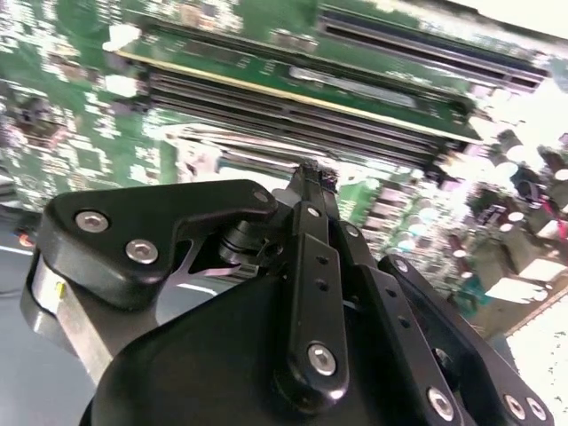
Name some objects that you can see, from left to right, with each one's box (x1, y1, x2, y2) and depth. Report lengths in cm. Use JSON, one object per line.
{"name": "green RAM module", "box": [118, 32, 479, 143], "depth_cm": 12.2}
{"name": "black memory slot", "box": [132, 13, 475, 114], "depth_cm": 13.6}
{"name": "black memory slot", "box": [319, 10, 548, 91], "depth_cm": 13.0}
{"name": "cylindrical capacitor", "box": [395, 232, 415, 251], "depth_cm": 20.0}
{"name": "cylindrical capacitor", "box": [404, 215, 428, 236], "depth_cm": 19.1}
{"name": "cylindrical capacitor", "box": [448, 234, 467, 258], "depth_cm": 19.6}
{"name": "cylindrical capacitor", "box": [455, 257, 473, 279], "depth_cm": 20.9}
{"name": "cylindrical capacitor", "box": [490, 152, 518, 178], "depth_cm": 16.1}
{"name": "cylindrical capacitor", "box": [496, 212, 514, 233], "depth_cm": 17.9}
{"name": "cylindrical capacitor", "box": [497, 130, 525, 162], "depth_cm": 15.5}
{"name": "cylindrical capacitor", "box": [503, 196, 525, 223], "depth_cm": 17.4}
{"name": "cylindrical capacitor", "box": [539, 148, 568, 181], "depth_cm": 16.0}

